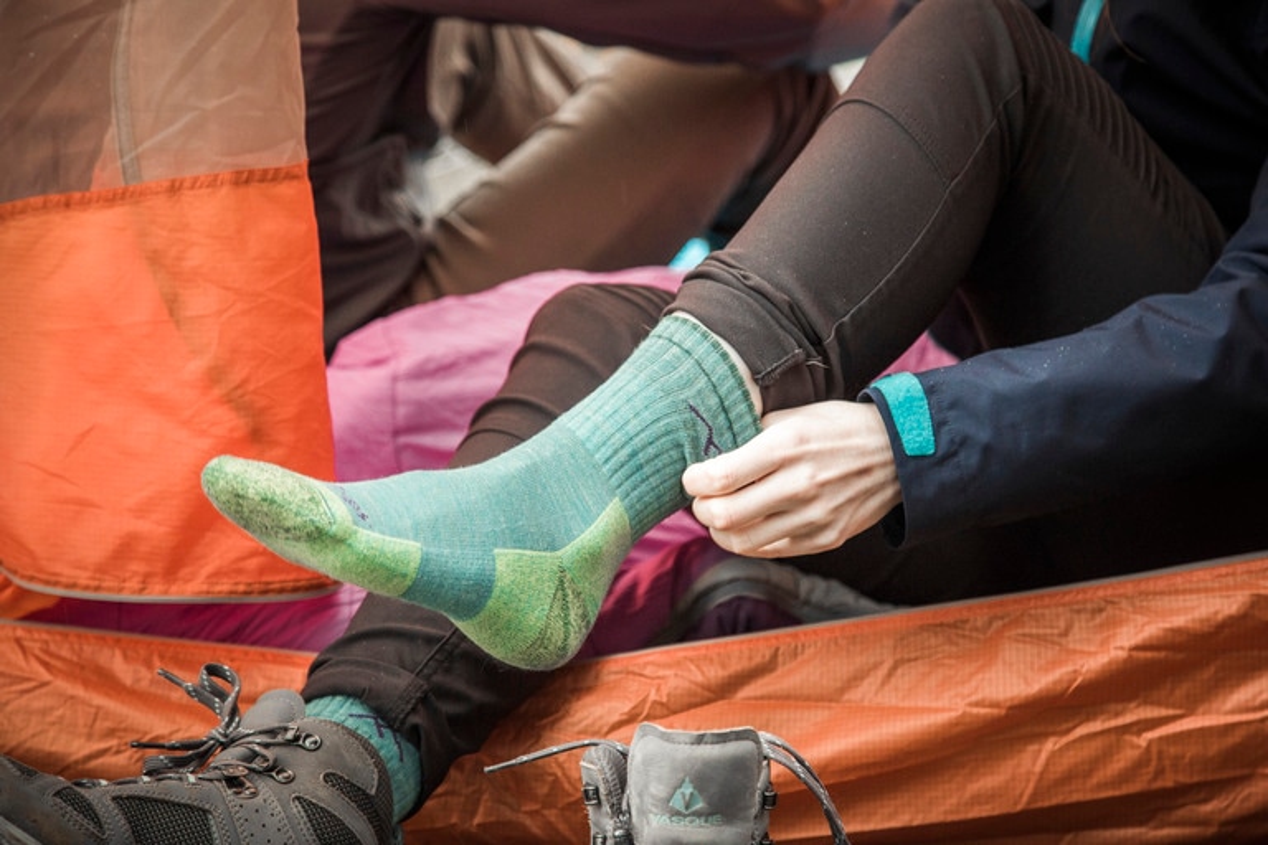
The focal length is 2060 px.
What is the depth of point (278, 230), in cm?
130.8
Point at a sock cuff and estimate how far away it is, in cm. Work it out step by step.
Position in the image: (714, 375)
Opposite edges: (672, 314), (757, 434)
Apparent size = √((757 - 672)² + (434 - 314)²) = 147 px
Physical size ≈ 7.9 cm
Distance = focal length × physical size / apparent size = 2060 × 7.9 / 147 = 110.7 cm
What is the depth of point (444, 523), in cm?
107.0
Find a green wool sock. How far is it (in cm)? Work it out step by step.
Position in the image: (515, 505)
Opposite edges: (283, 555), (753, 426)
Apparent size = √((753 - 283)² + (555 - 426)²) = 487 px
Physical size ≈ 26.2 cm
Distance = focal length × physical size / apparent size = 2060 × 26.2 / 487 = 110.8 cm
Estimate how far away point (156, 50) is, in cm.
129.4
